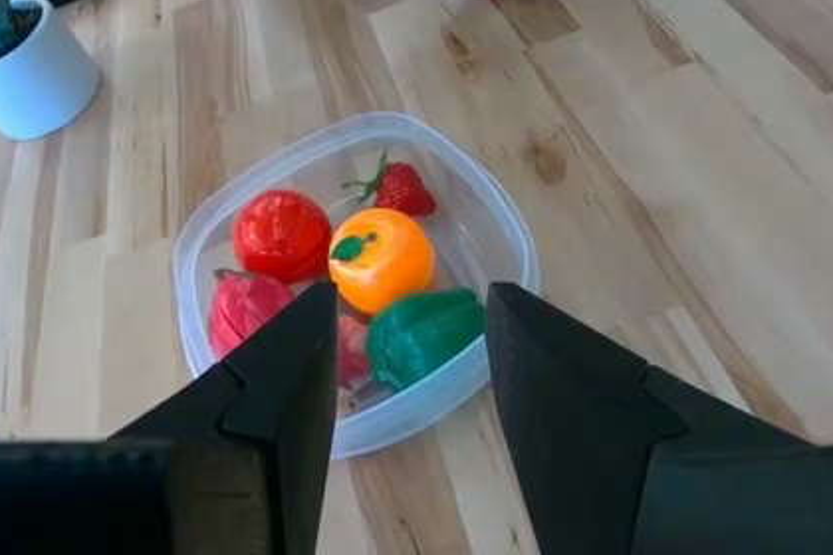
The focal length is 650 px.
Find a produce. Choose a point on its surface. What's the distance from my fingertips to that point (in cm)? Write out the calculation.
Where the fingertips would meet: pixel (425, 317), depth: about 11.0 cm
Produce: pixel (381, 246), depth: about 29.3 cm
Forward = object depth - fingertip depth = 29.3 - 11.0 = 18.3 cm
Right of the fingertips: about -0.3 cm
Down from the fingertips: about 0.0 cm
Distance = sqrt(forward^2 + right^2 + down^2) = sqrt(18.3^2 + (-0.3)^2 + 0.0^2) = 18.3 cm
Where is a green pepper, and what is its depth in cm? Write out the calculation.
Location: (429, 326)
Edge pixels: (374, 364), (474, 297)
Span in pixels = sqrt((474 - 374)^2 + (364 - 297)^2) = 120 px
Physical span: about 5.3 cm
Depth = focal length * physical span / span in pixels = 650 * 5.3 / 120 = 28.7 cm
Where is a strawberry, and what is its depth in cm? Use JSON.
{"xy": [397, 189], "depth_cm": 36.0}
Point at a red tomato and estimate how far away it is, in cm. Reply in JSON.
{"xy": [284, 224], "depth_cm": 32.7}
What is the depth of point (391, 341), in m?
0.274
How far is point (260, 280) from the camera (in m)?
0.309
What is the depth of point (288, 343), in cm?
8.0
